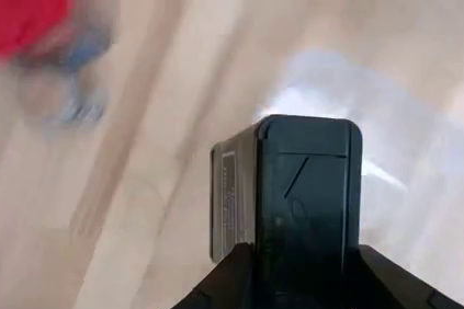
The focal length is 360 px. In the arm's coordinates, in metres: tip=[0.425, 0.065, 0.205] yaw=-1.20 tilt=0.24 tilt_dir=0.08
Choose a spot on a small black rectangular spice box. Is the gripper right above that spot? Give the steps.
Small black rectangular spice box: at (296, 224)
Spot straight below the gripper: (306, 257)
Offset right in the picture ≈ -0.005 m
Offset up in the picture ≈ 0.014 m
Picture right, in the arm's axes = (cos(yaw), sin(yaw)) = (cos(-1.20), sin(-1.20)) = (0.362, -0.932)
Picture up, in the arm's axes = (-sin(yaw), cos(yaw)) = (0.932, 0.362)
Move = offset right × picture right + offset up × picture up = -0.005 × (0.362, -0.932) + 0.014 × (0.932, 0.362) = (0.011, 0.010) m
Goal = tip + move = (0.425, 0.065) + (0.011, 0.010) = (0.436, 0.075) m
Length of the move = √(0.011² + 0.010²) = 0.015 m
Lined up (within 0.02 m)? 0.015 < 0.02, so yes
